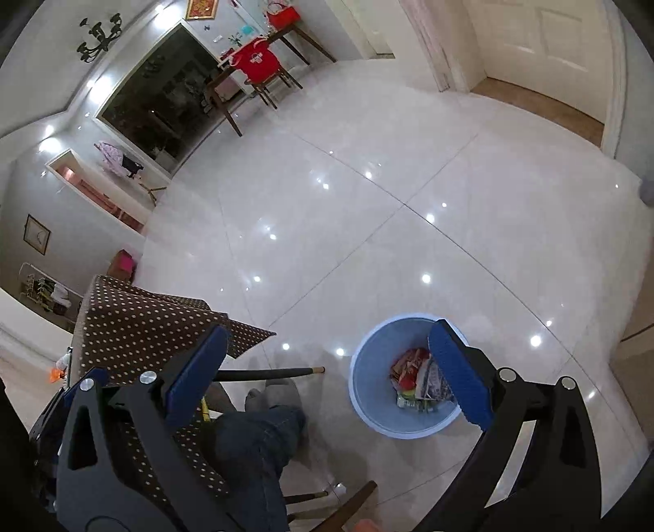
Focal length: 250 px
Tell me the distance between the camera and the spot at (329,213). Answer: About 110.1 cm from the camera.
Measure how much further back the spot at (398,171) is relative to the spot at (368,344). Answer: By about 53.6 cm.
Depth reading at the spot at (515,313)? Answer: That's 53.5 cm.
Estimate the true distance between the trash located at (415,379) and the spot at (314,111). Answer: About 190.3 cm, straight-line.
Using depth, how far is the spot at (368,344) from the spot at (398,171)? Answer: Around 78.3 cm.
